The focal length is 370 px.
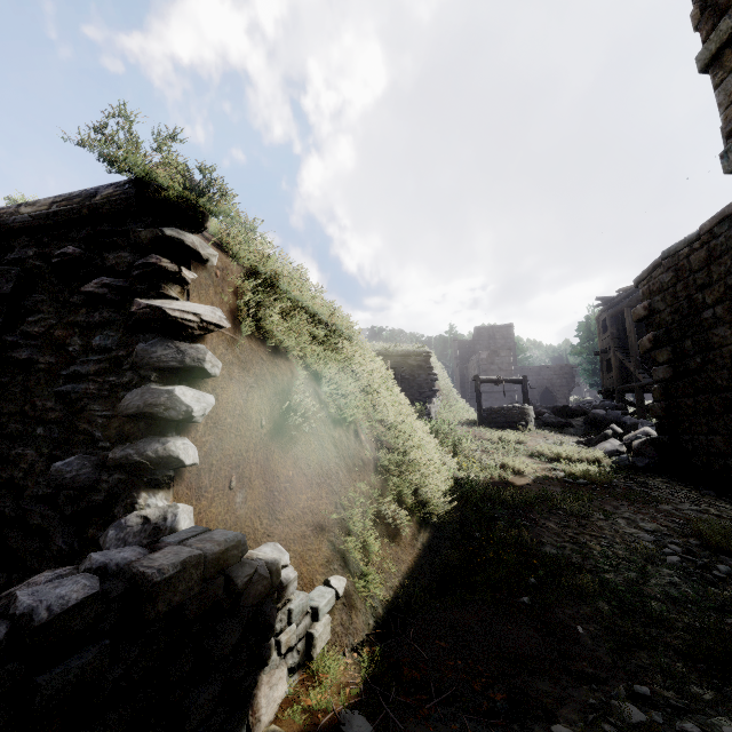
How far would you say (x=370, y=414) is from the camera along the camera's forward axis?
13.6 feet

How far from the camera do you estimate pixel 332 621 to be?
2.37 metres

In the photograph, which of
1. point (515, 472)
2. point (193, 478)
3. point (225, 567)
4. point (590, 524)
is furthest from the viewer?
point (515, 472)

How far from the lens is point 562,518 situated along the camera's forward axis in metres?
5.34

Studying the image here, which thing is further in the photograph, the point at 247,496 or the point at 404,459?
the point at 404,459

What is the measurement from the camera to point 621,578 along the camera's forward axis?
383cm

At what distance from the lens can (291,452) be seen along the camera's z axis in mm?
2729

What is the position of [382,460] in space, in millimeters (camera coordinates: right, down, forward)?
(169, 962, 3732)

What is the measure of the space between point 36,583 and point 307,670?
5.45 ft

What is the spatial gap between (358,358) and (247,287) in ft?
5.68

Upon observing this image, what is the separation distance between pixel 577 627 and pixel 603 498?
165 inches

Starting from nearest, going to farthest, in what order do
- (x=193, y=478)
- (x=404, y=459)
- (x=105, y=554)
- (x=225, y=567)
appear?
(x=105, y=554) → (x=225, y=567) → (x=193, y=478) → (x=404, y=459)

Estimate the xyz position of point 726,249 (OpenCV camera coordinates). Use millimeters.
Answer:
(6736, -2167, 6832)

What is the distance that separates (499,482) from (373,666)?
5334 millimetres

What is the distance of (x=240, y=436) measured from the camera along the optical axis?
2344mm

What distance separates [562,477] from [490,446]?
202 cm

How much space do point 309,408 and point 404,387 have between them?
1350cm

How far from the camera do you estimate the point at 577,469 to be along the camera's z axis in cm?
732

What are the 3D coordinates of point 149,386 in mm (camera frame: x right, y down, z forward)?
(-1105, 102, 1866)

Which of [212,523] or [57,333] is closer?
[212,523]

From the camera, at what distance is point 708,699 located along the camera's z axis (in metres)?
2.17

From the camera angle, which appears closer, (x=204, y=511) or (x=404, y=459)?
(x=204, y=511)

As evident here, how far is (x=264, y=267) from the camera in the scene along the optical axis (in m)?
3.28
